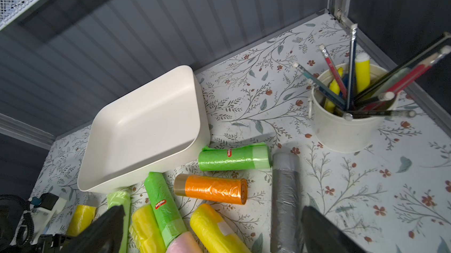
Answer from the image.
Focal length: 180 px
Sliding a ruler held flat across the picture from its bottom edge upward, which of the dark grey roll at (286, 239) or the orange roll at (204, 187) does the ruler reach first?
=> The dark grey roll.
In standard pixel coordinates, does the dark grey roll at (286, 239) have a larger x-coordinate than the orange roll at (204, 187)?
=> Yes.
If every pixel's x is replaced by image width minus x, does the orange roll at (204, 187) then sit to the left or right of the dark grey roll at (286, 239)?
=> Right.
